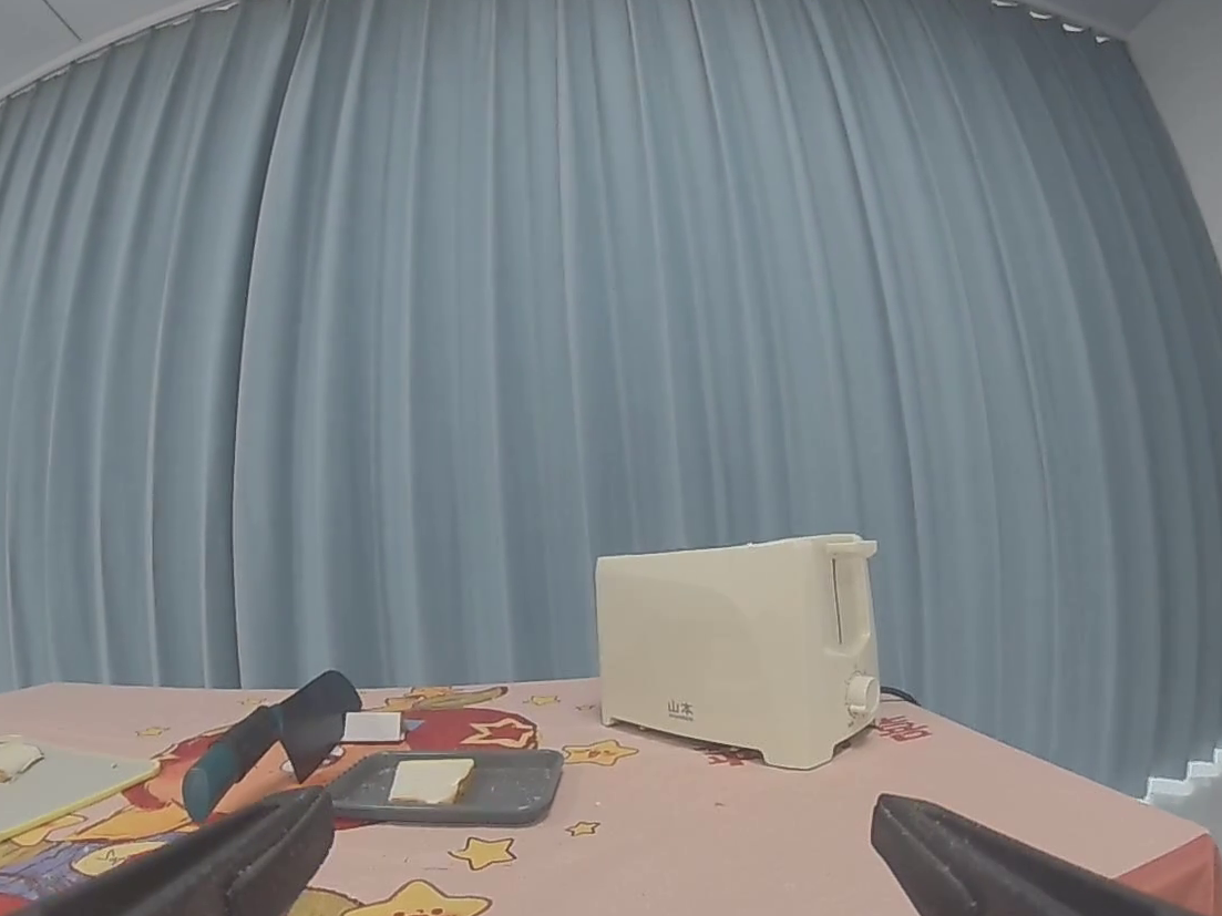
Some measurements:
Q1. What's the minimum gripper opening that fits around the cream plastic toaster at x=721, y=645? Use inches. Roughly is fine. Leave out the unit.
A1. 6

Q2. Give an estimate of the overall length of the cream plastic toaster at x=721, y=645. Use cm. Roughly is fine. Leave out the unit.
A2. 23

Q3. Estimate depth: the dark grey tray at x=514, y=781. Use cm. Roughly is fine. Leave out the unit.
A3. 38

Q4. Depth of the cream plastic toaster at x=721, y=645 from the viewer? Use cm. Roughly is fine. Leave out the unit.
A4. 42

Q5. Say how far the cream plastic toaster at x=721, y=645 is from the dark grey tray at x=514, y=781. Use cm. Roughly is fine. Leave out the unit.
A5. 18

